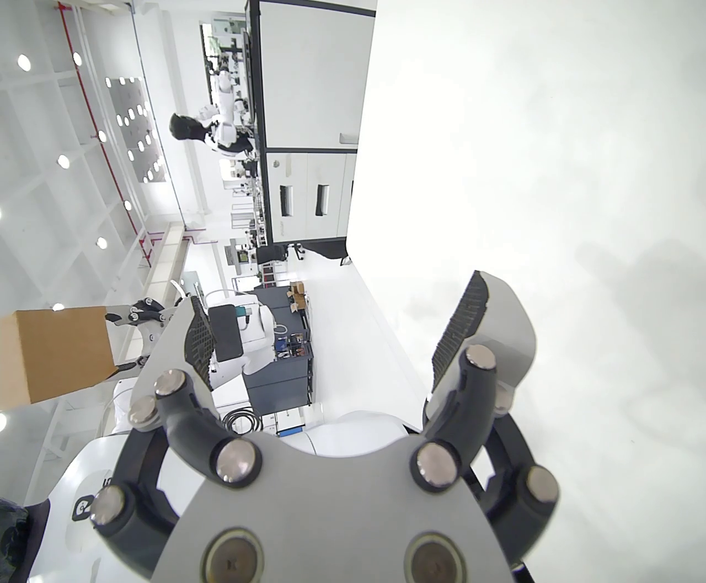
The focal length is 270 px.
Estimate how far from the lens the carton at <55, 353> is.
23.2cm.
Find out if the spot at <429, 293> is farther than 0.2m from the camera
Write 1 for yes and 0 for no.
1
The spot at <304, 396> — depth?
382.6cm.
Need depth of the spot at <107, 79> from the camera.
441.1cm.
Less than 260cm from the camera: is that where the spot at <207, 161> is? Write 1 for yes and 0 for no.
0
